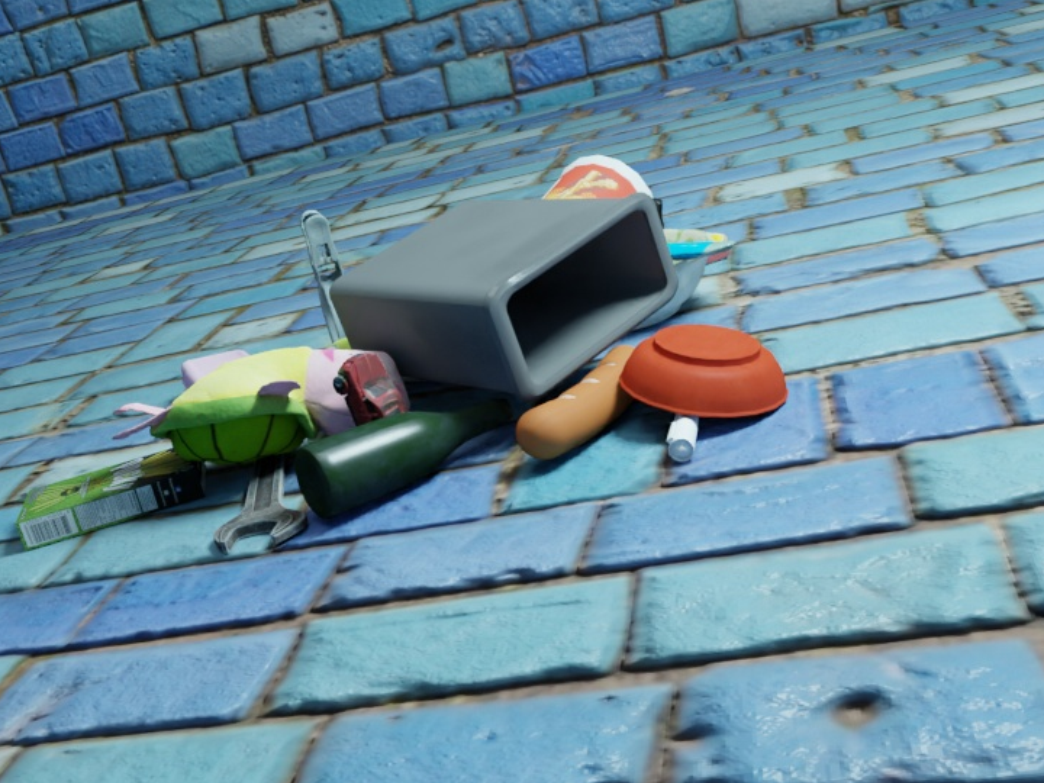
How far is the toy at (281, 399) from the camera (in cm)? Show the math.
Opposite edges: (116, 436), (399, 372)
True span ≈ 23.5 cm
Apparent span = √((399 - 116)² + (436 - 372)²) = 290 px
Focal length ≈ 1330 px
Distance from the camera = focal length × true span / apparent span = 1330 × 23.5 / 290 = 107.8 cm
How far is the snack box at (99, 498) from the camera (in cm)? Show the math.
Opposite edges: (16, 523), (204, 468)
True span ≈ 16.2 cm
Apparent span = √((204 - 16)² + (523 - 468)²) = 196 px
Distance from the camera = focal length × true span / apparent span = 1330 × 16.2 / 196 = 109.9 cm
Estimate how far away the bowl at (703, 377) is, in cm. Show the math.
Opposite edges: (619, 377), (785, 377)
True span ≈ 12.0 cm
Apparent span = 785 - 619 = 166 px
Distance from the camera = focal length × true span / apparent span = 1330 × 12.0 / 166 = 96.1 cm
